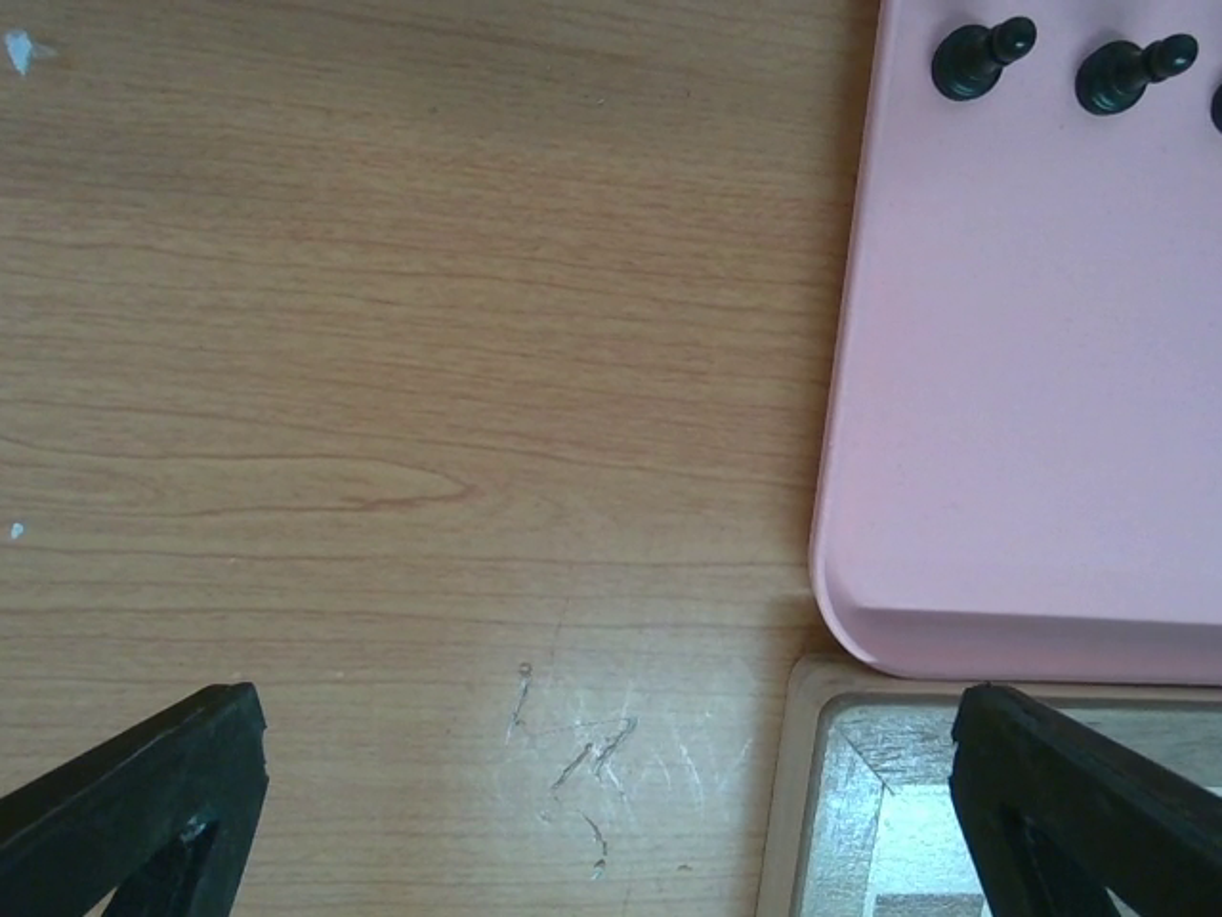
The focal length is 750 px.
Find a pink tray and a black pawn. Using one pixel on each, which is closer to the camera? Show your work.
Pink tray: at (1020, 507), depth ≈ 19.8 cm
Black pawn: at (1114, 77), depth ≈ 17.0 cm
Compare the depths: 17.0 < 19.8
Answer: black pawn
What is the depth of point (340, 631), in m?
0.191
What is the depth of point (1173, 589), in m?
0.207
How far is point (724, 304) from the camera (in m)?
0.183
